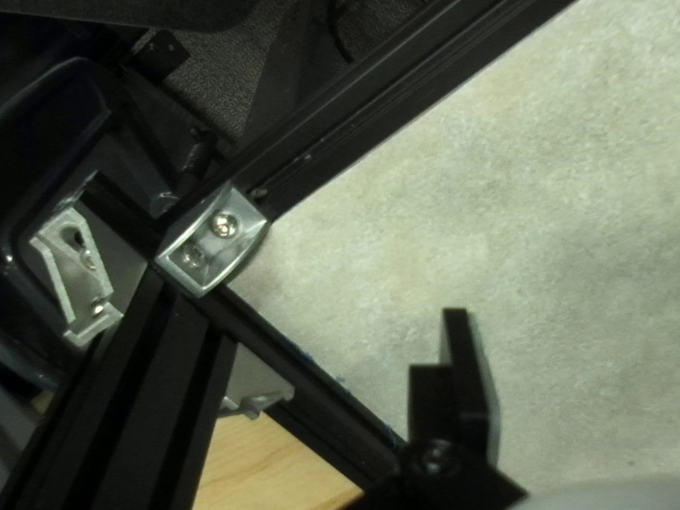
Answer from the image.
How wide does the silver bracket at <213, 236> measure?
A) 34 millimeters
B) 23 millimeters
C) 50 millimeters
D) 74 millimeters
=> B
